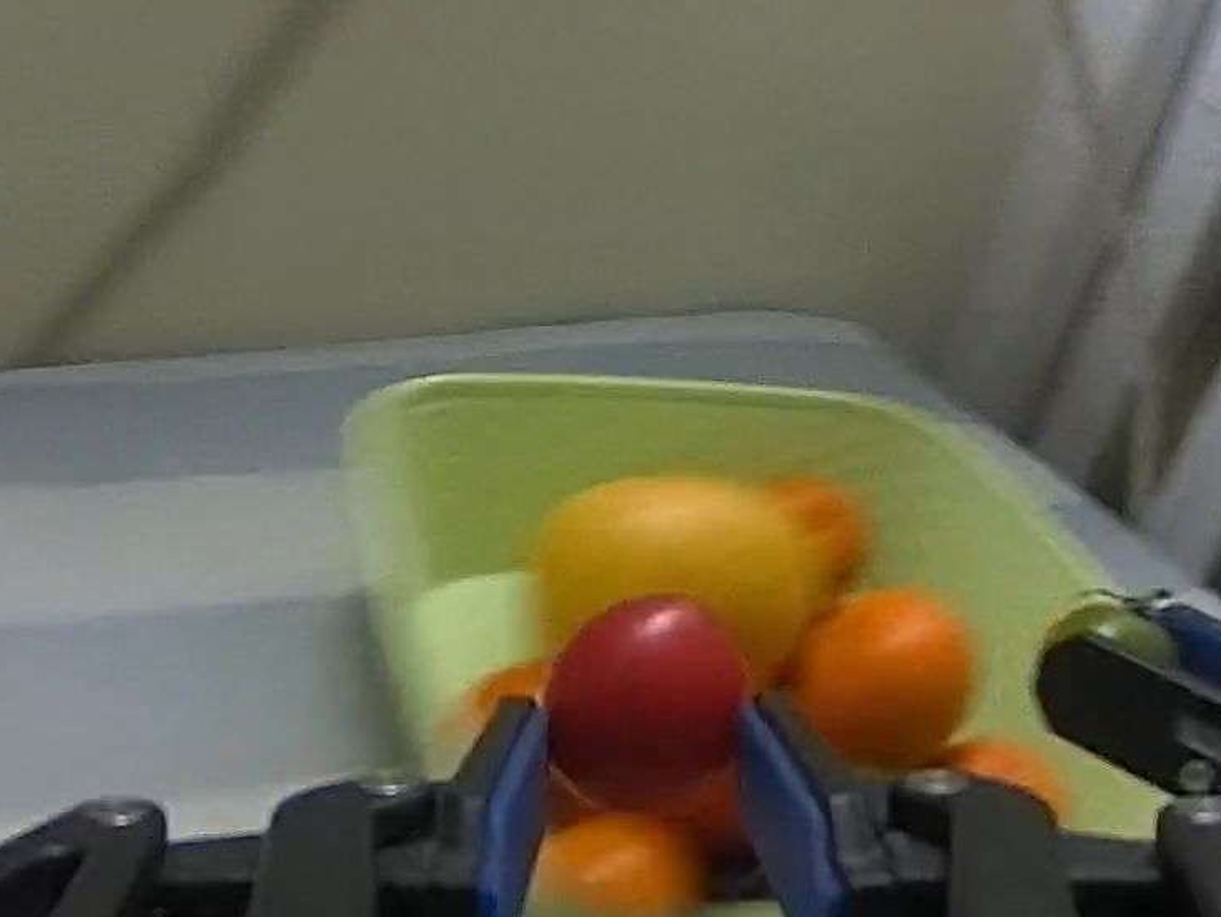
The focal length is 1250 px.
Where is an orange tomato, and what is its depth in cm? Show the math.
Position in the image: (885, 664)
Opposite edges: (820, 620), (954, 727)
Size in the image = √((954 - 820)² + (727 - 620)²) = 171 px
Real size ≈ 3.7 cm
Depth = focal length × real size / size in the image = 1250 × 3.7 / 171 = 27.0 cm
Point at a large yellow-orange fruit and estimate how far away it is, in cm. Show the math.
Position in the image: (701, 538)
Opposite edges: (534, 545), (818, 593)
Size in the image = √((818 - 534)² + (593 - 545)²) = 288 px
Real size ≈ 6.2 cm
Depth = focal length × real size / size in the image = 1250 × 6.2 / 288 = 26.9 cm
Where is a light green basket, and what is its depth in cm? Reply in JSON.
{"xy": [461, 470], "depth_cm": 31.4}
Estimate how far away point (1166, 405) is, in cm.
57.8
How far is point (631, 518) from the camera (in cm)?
25.9
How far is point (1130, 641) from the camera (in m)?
0.187
